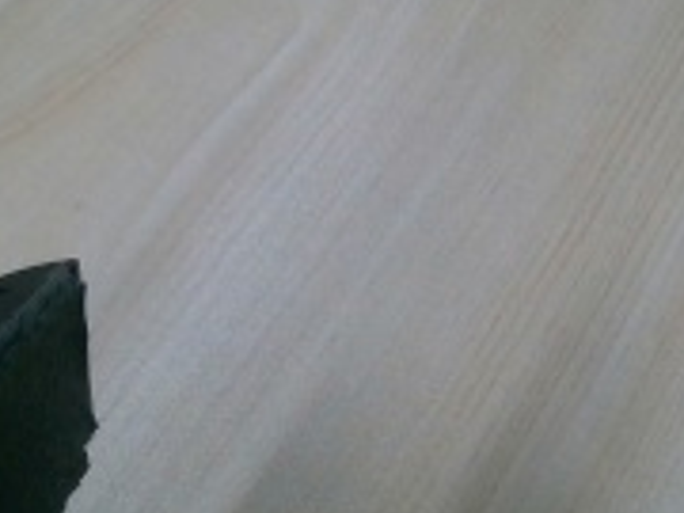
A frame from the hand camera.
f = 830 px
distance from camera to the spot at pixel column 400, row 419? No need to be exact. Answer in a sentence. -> The spot at pixel column 400, row 419 is at a depth of 14 centimeters.
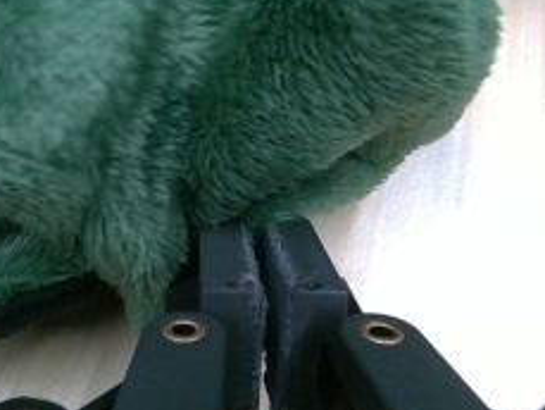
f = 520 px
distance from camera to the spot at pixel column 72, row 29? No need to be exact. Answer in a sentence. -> The spot at pixel column 72, row 29 is at a depth of 7 centimeters.
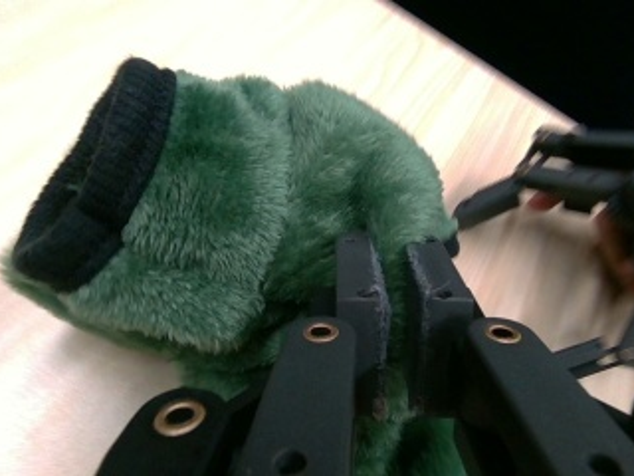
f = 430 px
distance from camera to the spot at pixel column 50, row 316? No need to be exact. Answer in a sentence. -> The spot at pixel column 50, row 316 is at a depth of 18 centimeters.
